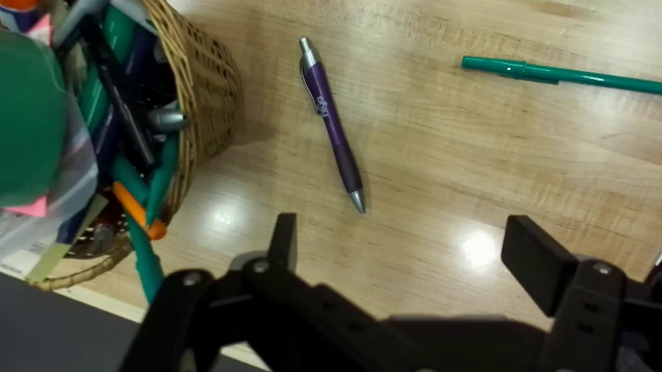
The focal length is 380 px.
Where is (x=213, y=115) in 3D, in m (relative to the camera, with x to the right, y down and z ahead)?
(-0.071, -0.042, 0.228)

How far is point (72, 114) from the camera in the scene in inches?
6.77

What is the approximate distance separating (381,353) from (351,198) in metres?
0.221

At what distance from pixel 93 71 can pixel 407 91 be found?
0.636 feet

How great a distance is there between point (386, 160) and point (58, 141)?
0.671ft

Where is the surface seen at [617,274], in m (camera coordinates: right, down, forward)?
(0.085, 0.026, 0.113)

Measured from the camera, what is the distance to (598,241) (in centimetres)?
27.8

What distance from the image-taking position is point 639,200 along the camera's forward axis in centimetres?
26.6

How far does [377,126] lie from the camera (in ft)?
0.938

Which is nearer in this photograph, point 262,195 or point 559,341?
point 559,341

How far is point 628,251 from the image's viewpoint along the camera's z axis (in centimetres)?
27.6

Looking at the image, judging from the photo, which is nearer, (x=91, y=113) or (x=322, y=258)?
(x=91, y=113)

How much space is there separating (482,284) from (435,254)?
0.145 feet

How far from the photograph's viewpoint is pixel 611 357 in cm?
7.3

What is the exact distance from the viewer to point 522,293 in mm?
299

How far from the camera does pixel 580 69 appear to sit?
0.829ft

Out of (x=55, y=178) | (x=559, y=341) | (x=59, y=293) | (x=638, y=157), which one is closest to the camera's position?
(x=559, y=341)

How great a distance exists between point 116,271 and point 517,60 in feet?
1.281

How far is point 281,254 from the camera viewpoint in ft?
0.405

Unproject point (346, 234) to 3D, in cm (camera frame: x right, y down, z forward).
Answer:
(1.2, 4.0, 31.3)

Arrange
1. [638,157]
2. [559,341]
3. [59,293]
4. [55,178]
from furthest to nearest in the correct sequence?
1. [59,293]
2. [638,157]
3. [55,178]
4. [559,341]

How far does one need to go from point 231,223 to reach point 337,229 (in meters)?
0.093
